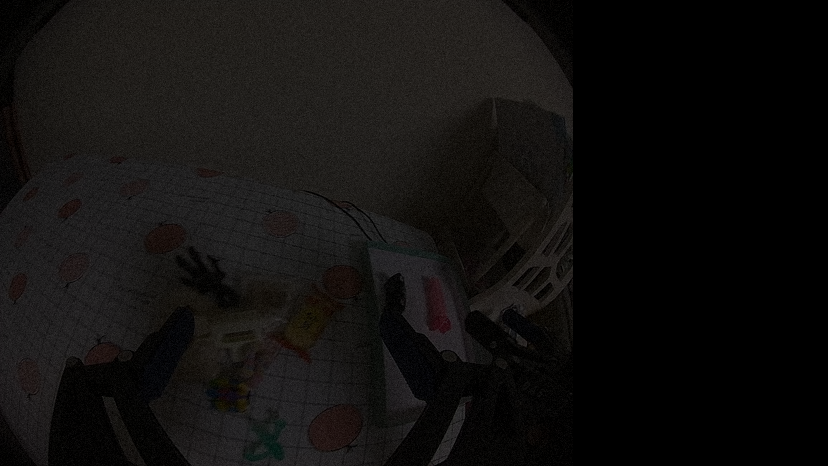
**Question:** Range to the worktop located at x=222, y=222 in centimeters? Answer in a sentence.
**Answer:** The camera's distance to the worktop located at x=222, y=222 comes out to 36 centimetres.

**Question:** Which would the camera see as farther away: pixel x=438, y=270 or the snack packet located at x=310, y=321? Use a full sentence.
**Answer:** Comparing how far pixel x=438, y=270 and the snack packet located at x=310, y=321 are from the camera, the farther is pixel x=438, y=270.

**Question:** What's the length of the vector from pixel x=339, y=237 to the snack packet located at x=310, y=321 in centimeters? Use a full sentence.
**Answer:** The vector from pixel x=339, y=237 to the snack packet located at x=310, y=321 has a length of 19 centimetres.

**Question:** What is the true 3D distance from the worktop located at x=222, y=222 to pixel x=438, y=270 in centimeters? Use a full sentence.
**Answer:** The distance separating the worktop located at x=222, y=222 and pixel x=438, y=270 is roughly 44 centimetres.

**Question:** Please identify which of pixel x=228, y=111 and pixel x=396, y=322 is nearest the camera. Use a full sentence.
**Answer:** Comparing how far pixel x=228, y=111 and pixel x=396, y=322 are from the camera, the nearer is pixel x=396, y=322.

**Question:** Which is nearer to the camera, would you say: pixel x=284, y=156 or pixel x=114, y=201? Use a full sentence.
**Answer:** Of pixel x=114, y=201 and pixel x=284, y=156, the one nearer the lens is pixel x=114, y=201.

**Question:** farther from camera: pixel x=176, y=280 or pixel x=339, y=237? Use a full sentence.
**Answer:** Measured from the camera, the farther of pixel x=176, y=280 and pixel x=339, y=237 is pixel x=339, y=237.

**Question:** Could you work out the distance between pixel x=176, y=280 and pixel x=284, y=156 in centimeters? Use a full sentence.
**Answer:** Measured in 3D, the distance from pixel x=176, y=280 to pixel x=284, y=156 is 34 centimetres.

